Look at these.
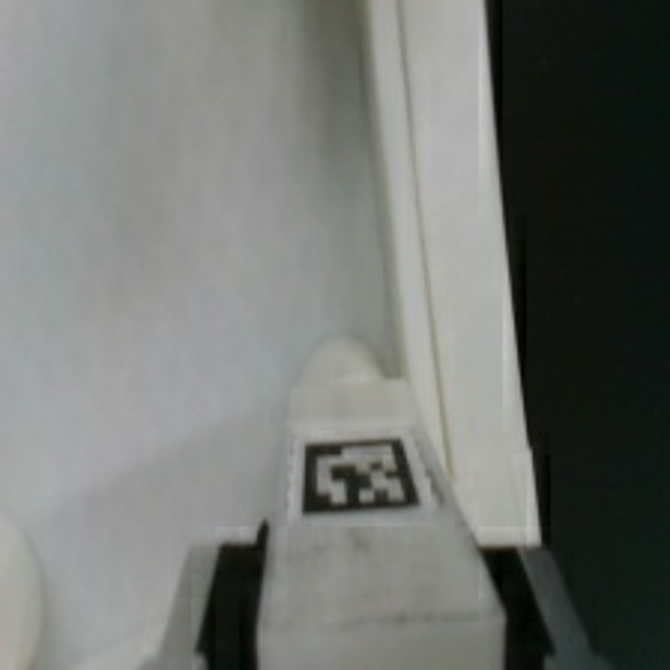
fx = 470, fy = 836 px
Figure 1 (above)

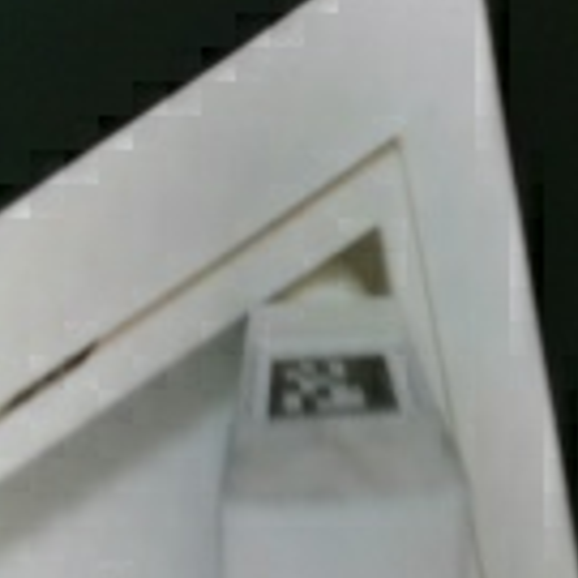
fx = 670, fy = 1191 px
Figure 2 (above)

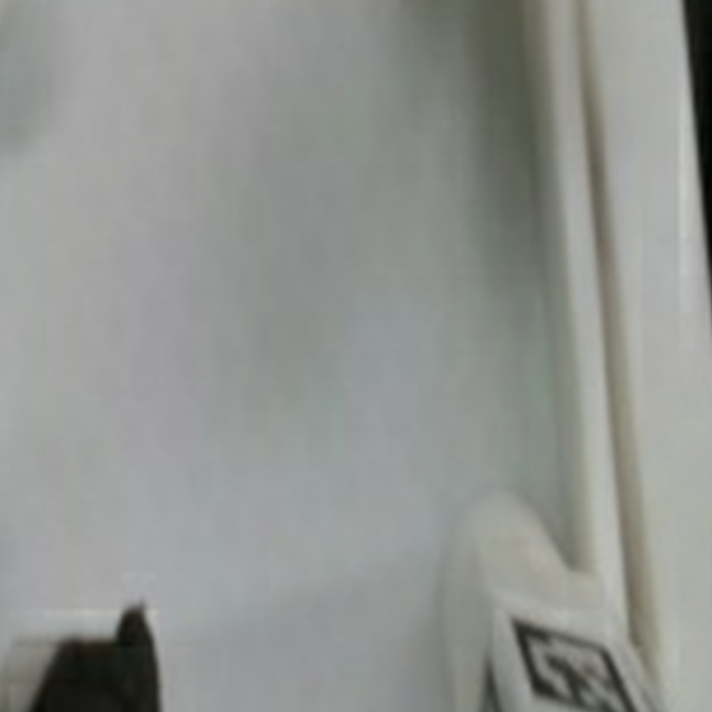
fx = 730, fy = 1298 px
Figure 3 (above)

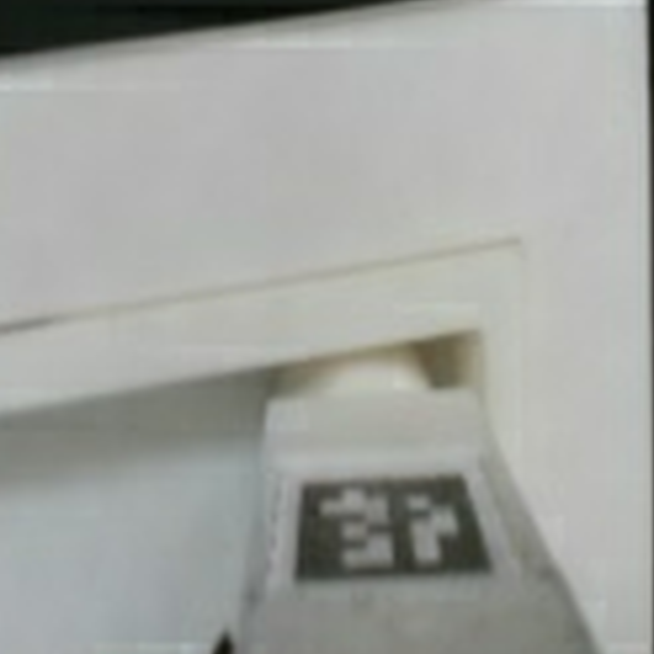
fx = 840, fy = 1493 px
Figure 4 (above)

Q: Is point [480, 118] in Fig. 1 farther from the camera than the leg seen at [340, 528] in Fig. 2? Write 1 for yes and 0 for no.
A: 1
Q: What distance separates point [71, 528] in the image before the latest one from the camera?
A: 19.6 centimeters
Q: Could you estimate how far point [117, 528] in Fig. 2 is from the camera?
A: 17.6 centimeters
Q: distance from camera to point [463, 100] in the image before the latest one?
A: 18.3 centimeters
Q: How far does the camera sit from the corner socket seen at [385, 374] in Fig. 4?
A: 13.2 centimeters
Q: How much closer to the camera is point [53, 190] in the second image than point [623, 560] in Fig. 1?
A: 2.5 centimeters
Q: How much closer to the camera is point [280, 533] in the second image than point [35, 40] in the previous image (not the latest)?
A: 10.4 centimeters
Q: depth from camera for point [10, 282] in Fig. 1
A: 13.9 centimeters
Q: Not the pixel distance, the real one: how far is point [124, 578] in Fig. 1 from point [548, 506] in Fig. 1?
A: 14.0 centimeters
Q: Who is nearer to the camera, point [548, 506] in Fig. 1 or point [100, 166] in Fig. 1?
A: point [100, 166] in Fig. 1
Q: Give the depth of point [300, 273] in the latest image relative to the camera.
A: 12.7 centimeters
